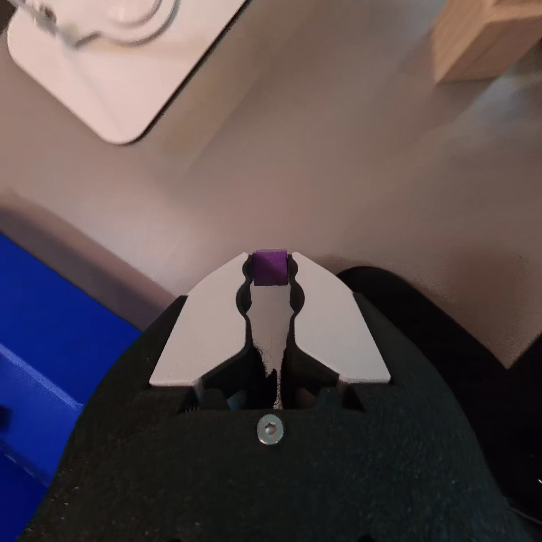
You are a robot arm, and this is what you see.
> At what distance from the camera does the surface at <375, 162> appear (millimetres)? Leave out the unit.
200
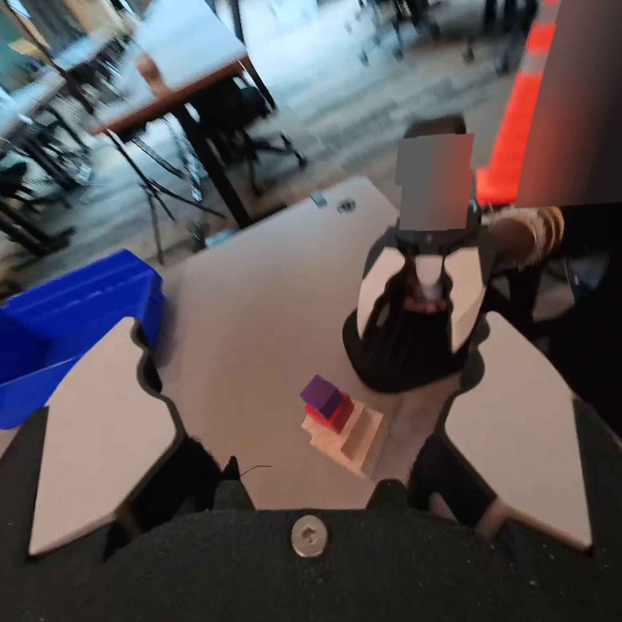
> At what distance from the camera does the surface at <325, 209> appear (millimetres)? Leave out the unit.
581
